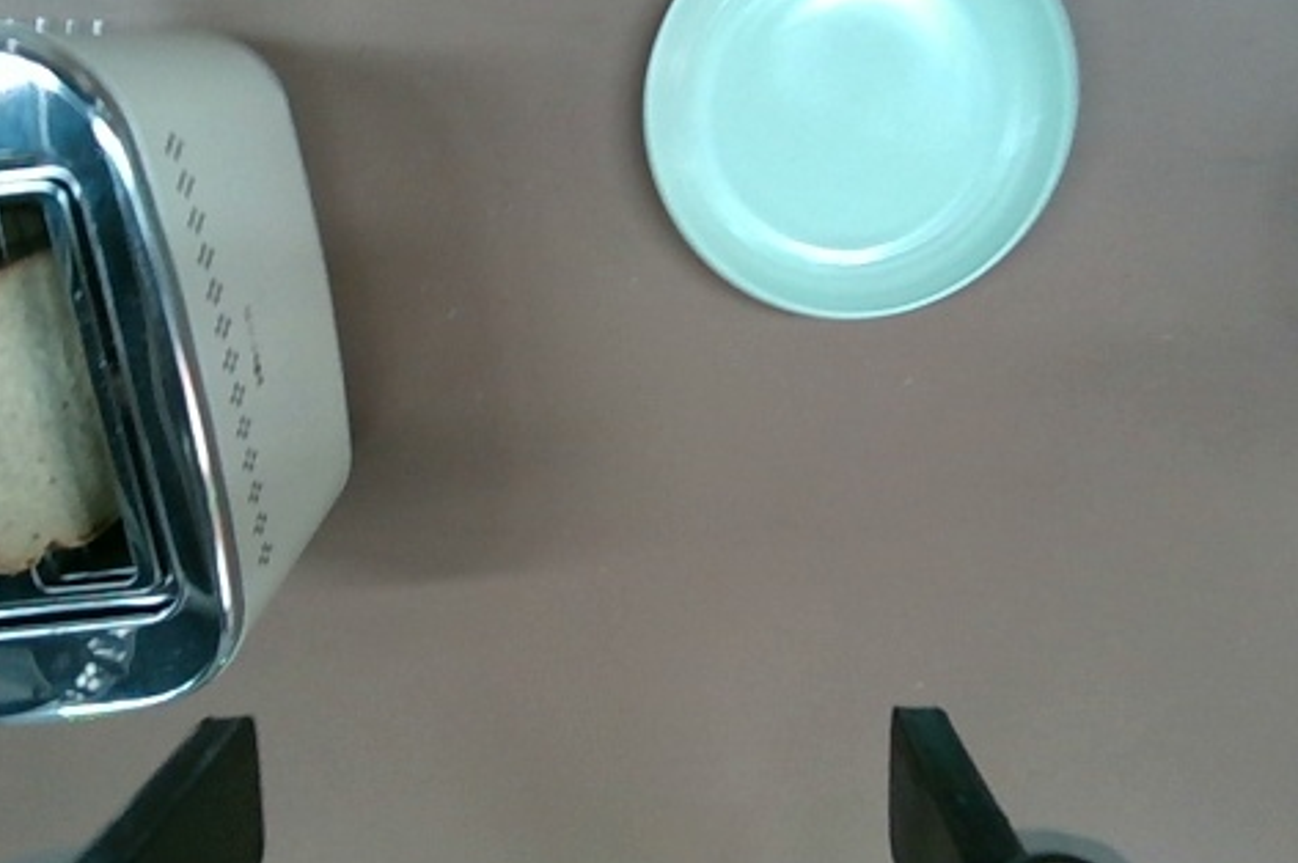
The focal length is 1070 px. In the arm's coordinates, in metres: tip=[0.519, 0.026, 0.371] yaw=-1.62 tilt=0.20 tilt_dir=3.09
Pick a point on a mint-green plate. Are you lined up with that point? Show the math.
Mint-green plate: at (862, 97)
Spot straight below the gripper: (627, 241)
Offset right in the image ≈ 0.114 m
Offset up in the image ≈ 0.068 m
Image right, in the arm's axes = (cos(yaw), sin(yaw)) = (cos(-1.62), sin(-1.62)) = (-0.049, -0.999)
Image up, in the arm's axes = (-sin(yaw), cos(yaw)) = (0.999, -0.049)
Move = offset right × image right + offset up × image up = 0.114 × (-0.049, -0.999) + 0.068 × (0.999, -0.049) = (0.062, -0.117) m
New position = tip + move = (0.519, 0.026) + (0.062, -0.117) = (0.581, -0.091) m
Distance to move = √(0.062² + (-0.117)²) = 0.132 m
Lined up (within 0.02 m)? 0.132 ≥ 0.02, so no
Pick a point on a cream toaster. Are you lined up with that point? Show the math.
Cream toaster: at (243, 375)
Spot straight below the gripper: (627, 241)
Offset right in the image ≈ -0.143 m
Offset up in the image ≈ -0.020 m
Image right, in the arm's axes = (cos(yaw), sin(yaw)) = (cos(-1.62), sin(-1.62)) = (-0.049, -0.999)
Image up, in the arm's axes = (-sin(yaw), cos(yaw)) = (0.999, -0.049)
Move = offset right × image right + offset up × image up = -0.143 × (-0.049, -0.999) + (-0.020) × (0.999, -0.049) = (-0.013, 0.144) m
New position = tip + move = (0.519, 0.026) + (-0.013, 0.144) = (0.506, 0.170) m
Distance to move = √((-0.013)² + 0.144²) = 0.145 m
Lined up (within 0.02 m)? 0.145 ≥ 0.02, so no
